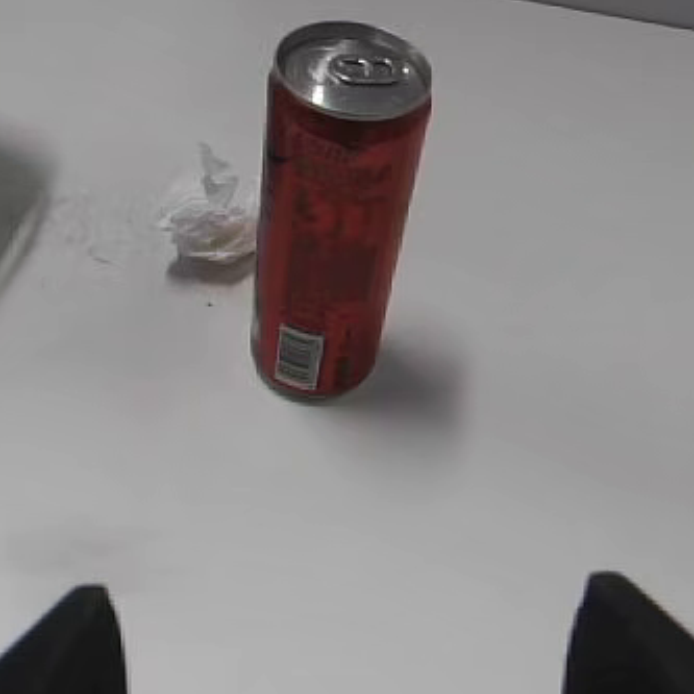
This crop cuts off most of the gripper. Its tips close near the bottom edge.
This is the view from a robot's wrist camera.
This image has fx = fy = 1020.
> Determine the left-right offset of the tissue near (207, 209) from the fingertips.
6 cm to the left.
> In this wrist-cam shot, should you move up or down to point straight at the can near (351, 84)?
Up.
> How far ahead of the fingertips is the tissue near (207, 209), measured along the gripper's pointing direction?
36 cm.
